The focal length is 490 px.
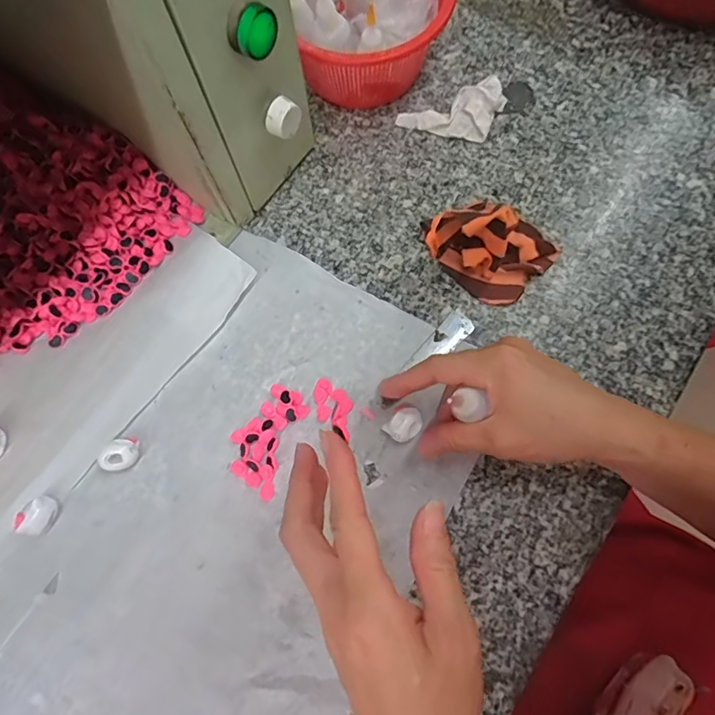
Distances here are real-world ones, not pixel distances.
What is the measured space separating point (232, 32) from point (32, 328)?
0.822ft

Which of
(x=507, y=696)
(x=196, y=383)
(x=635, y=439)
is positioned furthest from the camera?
(x=196, y=383)

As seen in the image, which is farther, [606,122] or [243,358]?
[606,122]

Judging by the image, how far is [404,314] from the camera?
0.381 metres

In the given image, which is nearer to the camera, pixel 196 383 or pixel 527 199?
pixel 196 383

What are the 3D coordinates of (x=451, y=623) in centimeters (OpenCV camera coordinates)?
(3.9, 11.2, 20.6)

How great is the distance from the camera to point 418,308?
38.4cm

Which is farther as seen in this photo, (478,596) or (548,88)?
(548,88)

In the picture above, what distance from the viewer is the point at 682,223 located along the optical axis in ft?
1.309

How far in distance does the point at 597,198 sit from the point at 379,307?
205 mm

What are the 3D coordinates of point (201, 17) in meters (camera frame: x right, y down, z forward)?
(-0.083, -0.181, 0.264)

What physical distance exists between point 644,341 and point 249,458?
0.304 meters

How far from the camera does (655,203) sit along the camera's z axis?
40.5 cm

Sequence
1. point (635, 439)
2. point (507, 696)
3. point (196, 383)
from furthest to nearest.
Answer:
point (196, 383) > point (507, 696) > point (635, 439)

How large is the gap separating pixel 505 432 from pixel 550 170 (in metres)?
0.257

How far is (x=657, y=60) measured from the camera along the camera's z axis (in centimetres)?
44.9

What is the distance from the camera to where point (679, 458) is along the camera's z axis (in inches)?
10.73

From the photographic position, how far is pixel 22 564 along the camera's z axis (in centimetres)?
33.6

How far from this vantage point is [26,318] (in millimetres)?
364

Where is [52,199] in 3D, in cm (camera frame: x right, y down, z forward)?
(-23.3, -12.1, 37.8)

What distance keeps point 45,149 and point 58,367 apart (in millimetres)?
169

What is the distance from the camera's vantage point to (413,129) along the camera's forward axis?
17.11 inches

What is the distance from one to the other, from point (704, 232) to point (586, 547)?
268mm
